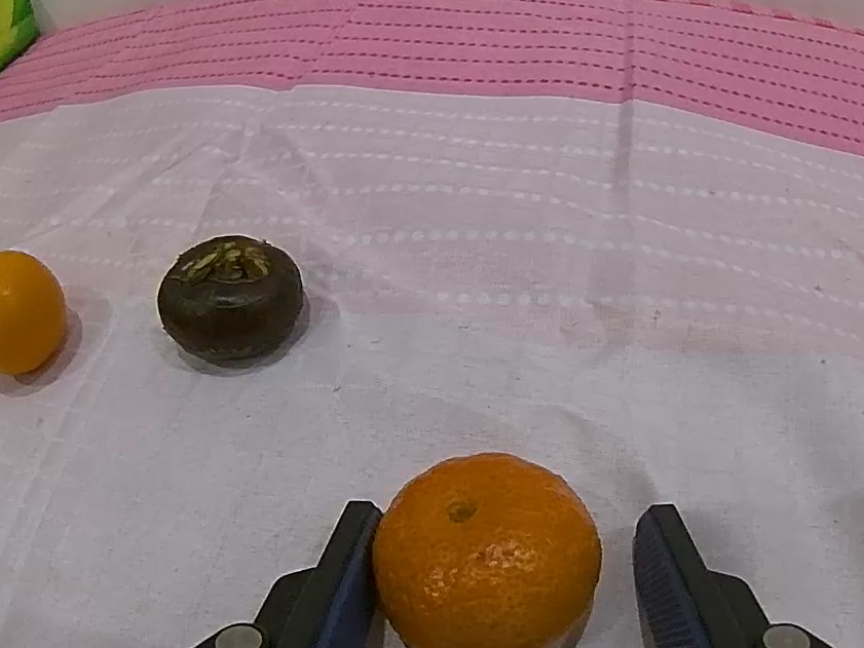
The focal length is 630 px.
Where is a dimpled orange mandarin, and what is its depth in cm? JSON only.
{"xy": [487, 555], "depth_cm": 9.3}
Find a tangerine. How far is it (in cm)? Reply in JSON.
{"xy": [7, 309], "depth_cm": 13.0}
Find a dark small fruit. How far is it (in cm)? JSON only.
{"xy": [230, 300], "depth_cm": 14.1}
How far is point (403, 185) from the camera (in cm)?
19.7
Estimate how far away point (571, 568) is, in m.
0.096
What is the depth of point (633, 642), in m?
0.109
